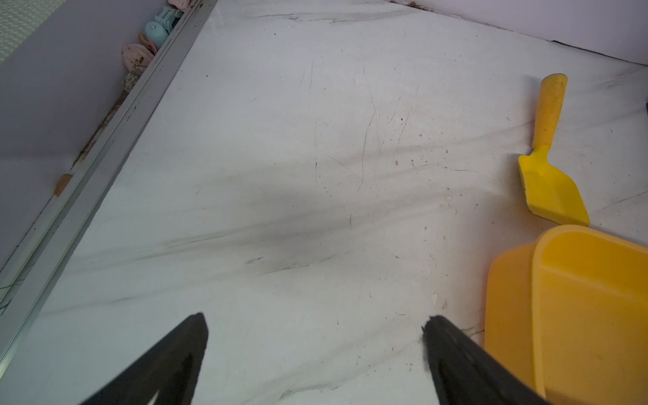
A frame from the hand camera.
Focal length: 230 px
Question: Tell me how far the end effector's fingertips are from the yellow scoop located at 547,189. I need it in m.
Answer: Roughly 0.326 metres.

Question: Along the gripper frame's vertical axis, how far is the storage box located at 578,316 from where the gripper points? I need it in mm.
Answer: Move the gripper 108 millimetres down.

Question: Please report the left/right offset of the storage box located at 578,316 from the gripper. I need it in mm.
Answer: 255 millimetres to the right, roughly.

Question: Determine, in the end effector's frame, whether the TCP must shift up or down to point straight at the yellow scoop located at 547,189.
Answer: Shift down.

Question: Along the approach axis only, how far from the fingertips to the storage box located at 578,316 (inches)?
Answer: Around 3.5 inches forward.

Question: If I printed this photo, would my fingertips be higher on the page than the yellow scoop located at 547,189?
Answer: No.

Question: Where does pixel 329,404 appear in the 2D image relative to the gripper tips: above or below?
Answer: In the 2D image, pixel 329,404 is below the gripper tips.

